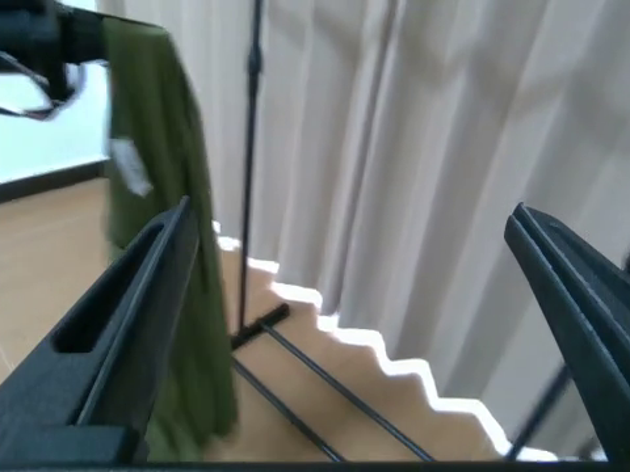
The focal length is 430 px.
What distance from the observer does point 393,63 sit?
0.847 m

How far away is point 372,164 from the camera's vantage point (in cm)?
99.1

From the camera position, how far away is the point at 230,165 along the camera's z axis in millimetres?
1333

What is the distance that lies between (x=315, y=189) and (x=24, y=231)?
1.167 metres

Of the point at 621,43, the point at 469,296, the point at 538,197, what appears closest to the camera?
the point at 621,43

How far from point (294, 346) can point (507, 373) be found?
22.33 inches

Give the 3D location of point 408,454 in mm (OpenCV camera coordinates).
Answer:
(225, 521, 1003)

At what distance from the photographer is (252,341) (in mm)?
1246

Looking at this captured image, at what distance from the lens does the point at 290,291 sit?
4.528ft

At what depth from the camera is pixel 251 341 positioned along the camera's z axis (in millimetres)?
1245

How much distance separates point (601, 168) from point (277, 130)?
2.469 feet

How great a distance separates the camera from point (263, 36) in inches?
39.77

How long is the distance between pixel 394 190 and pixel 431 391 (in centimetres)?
57.1

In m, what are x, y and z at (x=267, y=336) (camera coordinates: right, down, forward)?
(-0.139, 0.298, 1.266)

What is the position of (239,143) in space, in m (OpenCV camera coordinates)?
(-0.222, -0.275, 1.279)

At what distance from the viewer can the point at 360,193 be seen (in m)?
1.063

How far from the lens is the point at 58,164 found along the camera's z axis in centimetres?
179.0

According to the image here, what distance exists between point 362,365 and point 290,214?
0.476 metres

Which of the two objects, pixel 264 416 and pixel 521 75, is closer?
pixel 521 75

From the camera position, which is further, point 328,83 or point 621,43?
point 328,83

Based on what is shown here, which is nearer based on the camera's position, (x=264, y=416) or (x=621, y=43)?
(x=621, y=43)

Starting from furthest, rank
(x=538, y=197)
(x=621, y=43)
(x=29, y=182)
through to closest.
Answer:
(x=29, y=182), (x=538, y=197), (x=621, y=43)

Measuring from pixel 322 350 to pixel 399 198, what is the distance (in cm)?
52.6
